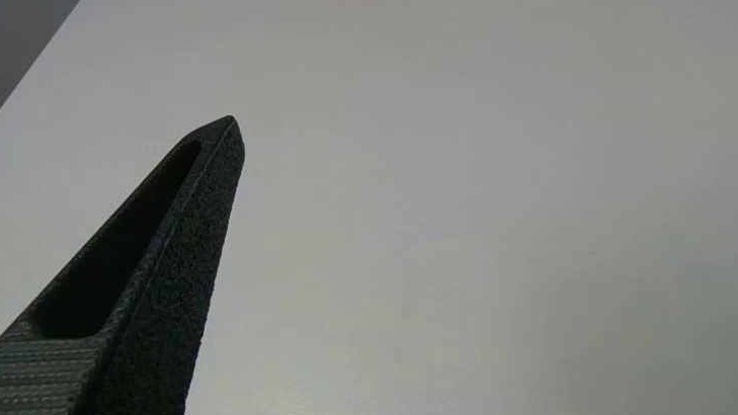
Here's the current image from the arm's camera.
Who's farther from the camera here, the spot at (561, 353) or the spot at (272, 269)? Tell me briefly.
the spot at (272, 269)
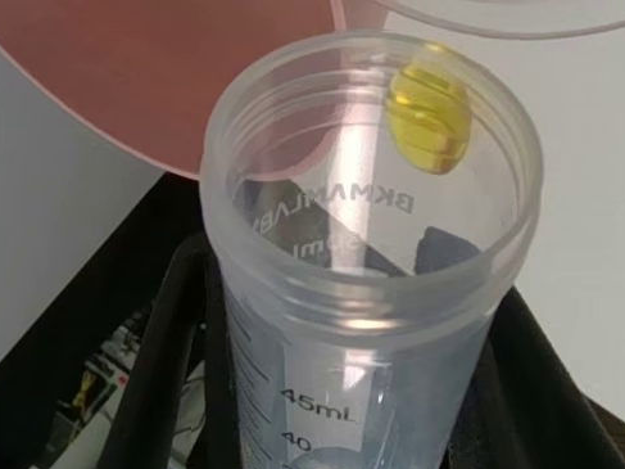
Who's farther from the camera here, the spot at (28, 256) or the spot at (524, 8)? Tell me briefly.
the spot at (28, 256)
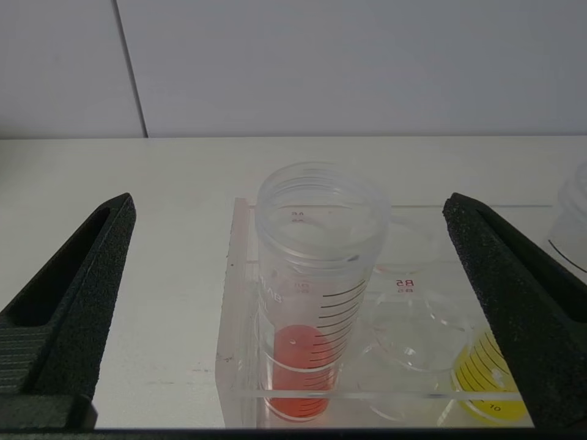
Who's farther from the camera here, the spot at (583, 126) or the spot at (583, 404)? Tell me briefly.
the spot at (583, 126)
